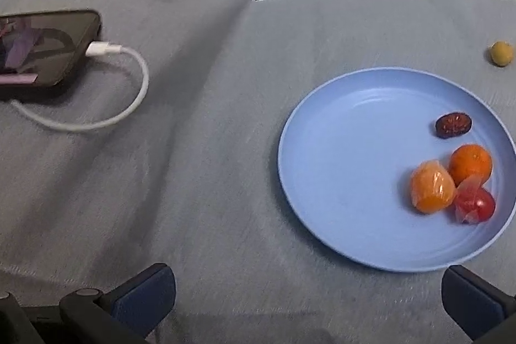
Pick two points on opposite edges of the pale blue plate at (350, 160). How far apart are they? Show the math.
Actual size ≈ 19.8 cm
Edges: (284, 125), (513, 215)
Size in the image = sqrt((513 - 284)^2 + (215 - 125)^2) = 246 px
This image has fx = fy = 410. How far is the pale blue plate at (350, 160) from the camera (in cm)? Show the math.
Depth = focal length * actual size / size in the image = 410 * 19.8 / 246 = 33.0 cm
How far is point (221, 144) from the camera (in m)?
0.357
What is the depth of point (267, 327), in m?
0.261
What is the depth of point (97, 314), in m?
0.081
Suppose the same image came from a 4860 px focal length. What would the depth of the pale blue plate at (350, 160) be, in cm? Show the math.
Depth = focal length * actual size / size in the image = 4860 * 19.8 / 246 = 391.2 cm
